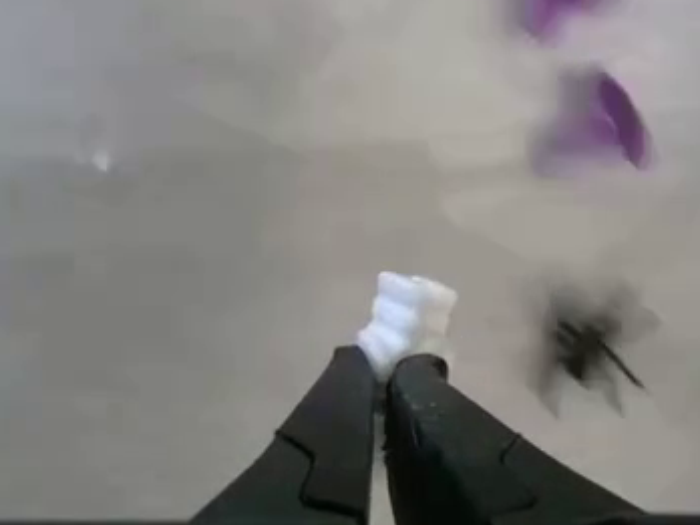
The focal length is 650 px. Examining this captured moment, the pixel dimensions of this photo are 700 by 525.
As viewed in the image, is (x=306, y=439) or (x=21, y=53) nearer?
(x=306, y=439)

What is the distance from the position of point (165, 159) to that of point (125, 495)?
7.7 centimetres

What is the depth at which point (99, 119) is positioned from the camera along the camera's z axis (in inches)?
4.89

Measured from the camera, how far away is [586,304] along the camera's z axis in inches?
6.34

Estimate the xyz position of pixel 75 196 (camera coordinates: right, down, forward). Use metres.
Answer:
(-0.054, -0.013, 0.127)

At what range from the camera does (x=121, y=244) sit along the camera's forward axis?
13.1cm

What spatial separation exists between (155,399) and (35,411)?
25 mm

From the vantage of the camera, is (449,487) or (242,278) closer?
(449,487)

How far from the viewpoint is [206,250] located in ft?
0.445

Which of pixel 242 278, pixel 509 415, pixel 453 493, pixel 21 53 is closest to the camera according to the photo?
pixel 453 493

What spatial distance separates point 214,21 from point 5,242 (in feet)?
0.195

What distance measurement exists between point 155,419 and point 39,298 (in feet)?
0.119

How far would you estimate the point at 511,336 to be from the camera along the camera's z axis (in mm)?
158

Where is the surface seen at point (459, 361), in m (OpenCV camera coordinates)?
(0.026, 0.024, 0.157)

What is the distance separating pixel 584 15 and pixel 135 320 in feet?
0.377

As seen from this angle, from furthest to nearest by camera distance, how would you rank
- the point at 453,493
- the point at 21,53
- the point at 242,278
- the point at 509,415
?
the point at 509,415, the point at 242,278, the point at 21,53, the point at 453,493

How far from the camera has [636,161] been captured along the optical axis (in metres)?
0.153

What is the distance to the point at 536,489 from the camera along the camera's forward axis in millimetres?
64

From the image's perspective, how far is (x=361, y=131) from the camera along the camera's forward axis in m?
0.137

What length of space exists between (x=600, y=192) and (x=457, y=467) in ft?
0.340

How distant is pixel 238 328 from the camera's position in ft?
0.465

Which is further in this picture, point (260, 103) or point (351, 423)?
point (260, 103)

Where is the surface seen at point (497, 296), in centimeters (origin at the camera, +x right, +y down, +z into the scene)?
(3.4, 0.8, 15.5)
